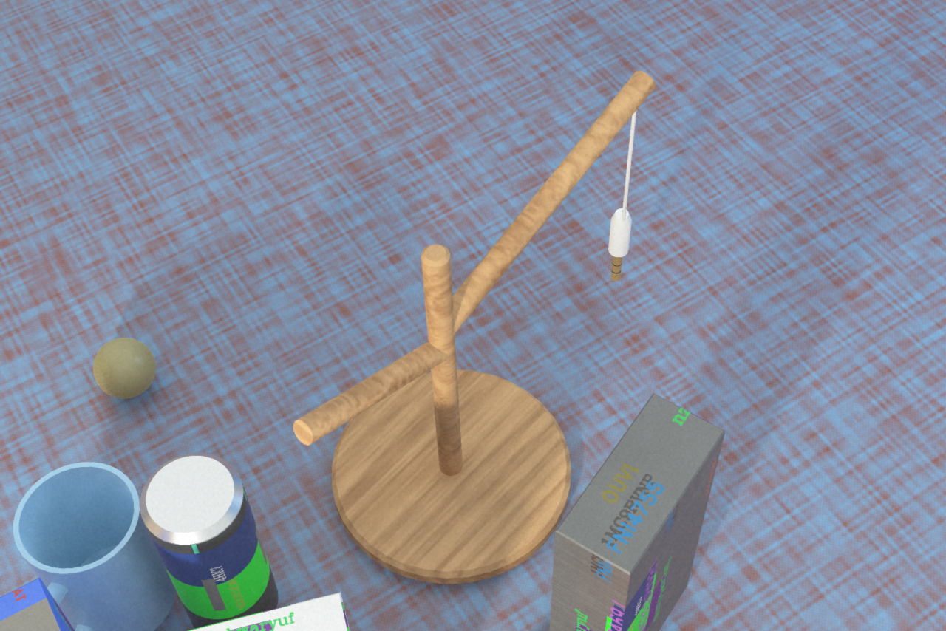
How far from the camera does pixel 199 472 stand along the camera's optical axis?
67.6 centimetres

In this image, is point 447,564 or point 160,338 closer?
point 447,564

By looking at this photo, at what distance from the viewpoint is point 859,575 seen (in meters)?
0.777

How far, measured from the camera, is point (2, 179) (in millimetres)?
987

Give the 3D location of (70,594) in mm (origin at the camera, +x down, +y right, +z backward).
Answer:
(150, -217, -705)

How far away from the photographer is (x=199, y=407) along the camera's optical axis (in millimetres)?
860

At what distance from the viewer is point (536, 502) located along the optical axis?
796 mm

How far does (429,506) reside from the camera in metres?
0.796

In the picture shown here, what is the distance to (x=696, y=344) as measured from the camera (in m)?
0.881

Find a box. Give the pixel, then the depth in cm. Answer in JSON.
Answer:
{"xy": [636, 525], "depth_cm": 60.6}

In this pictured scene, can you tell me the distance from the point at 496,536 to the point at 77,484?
0.800 ft

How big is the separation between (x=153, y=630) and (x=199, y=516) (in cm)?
14.3

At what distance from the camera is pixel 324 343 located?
0.888 metres

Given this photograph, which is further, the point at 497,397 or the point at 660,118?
the point at 660,118

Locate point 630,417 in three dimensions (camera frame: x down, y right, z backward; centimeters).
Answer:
(6.6, 10.2, -84.8)

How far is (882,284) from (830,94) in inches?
7.40

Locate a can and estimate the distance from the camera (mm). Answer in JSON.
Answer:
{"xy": [208, 539], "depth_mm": 657}

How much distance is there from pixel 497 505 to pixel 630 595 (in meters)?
0.188

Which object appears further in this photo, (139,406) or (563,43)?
(563,43)
